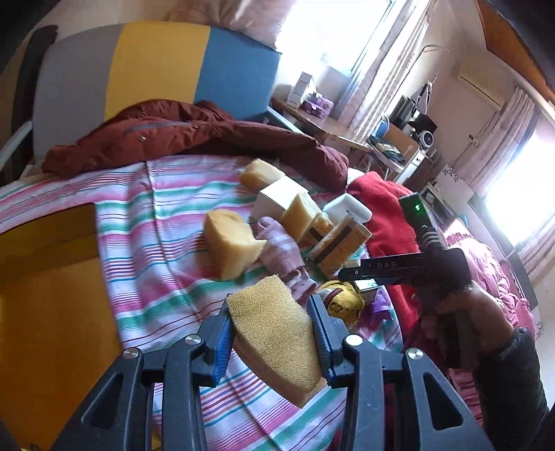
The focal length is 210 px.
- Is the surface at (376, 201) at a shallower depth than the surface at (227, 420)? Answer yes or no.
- No
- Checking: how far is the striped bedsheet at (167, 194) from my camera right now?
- From the viewpoint of this photo, the striped bedsheet at (167, 194) is 29.6 centimeters away.
